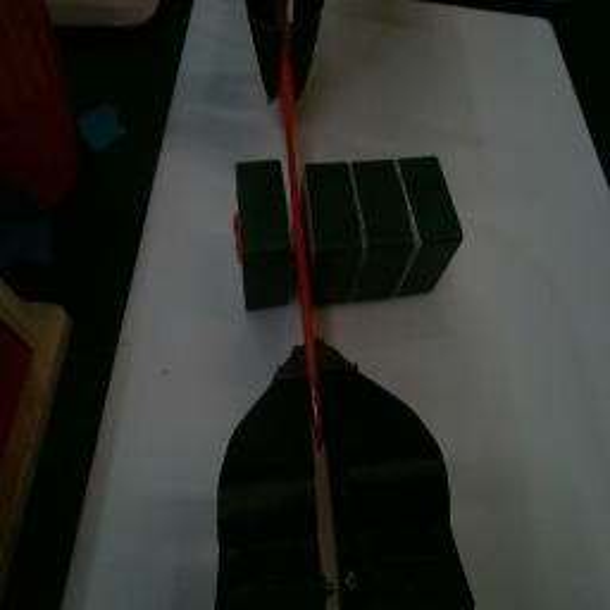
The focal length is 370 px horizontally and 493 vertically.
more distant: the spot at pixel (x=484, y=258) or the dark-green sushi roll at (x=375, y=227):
the spot at pixel (x=484, y=258)
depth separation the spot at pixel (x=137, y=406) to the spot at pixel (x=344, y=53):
9 cm
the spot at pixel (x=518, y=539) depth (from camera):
16 cm
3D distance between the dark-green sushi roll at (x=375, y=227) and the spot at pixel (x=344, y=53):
15 cm
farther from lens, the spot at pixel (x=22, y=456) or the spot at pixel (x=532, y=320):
the spot at pixel (x=532, y=320)
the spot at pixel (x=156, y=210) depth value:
19 cm
